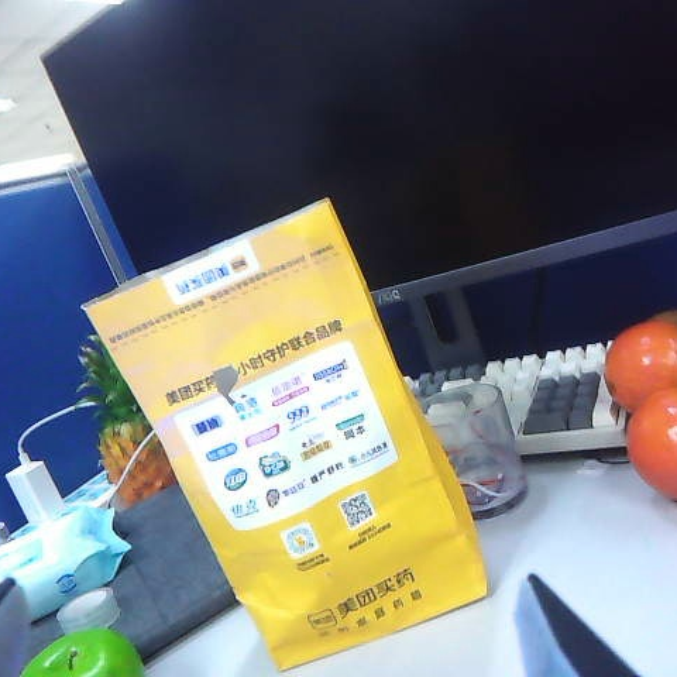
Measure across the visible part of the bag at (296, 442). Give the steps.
Physical size ≈ 15.6 cm
Opposite edges: (185, 494), (408, 392)
Apparent size = sqrt((408 - 185)^2 + (494 - 392)^2) = 245 px
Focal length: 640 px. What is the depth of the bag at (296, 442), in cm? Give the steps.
Depth = focal length * physical size / apparent size = 640 * 15.6 / 245 = 40.8 cm
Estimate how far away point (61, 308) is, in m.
0.935
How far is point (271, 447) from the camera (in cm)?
39.2
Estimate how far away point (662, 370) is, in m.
0.481
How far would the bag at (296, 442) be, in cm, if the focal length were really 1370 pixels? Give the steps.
Depth = focal length * physical size / apparent size = 1370 * 15.6 / 245 = 87.2 cm
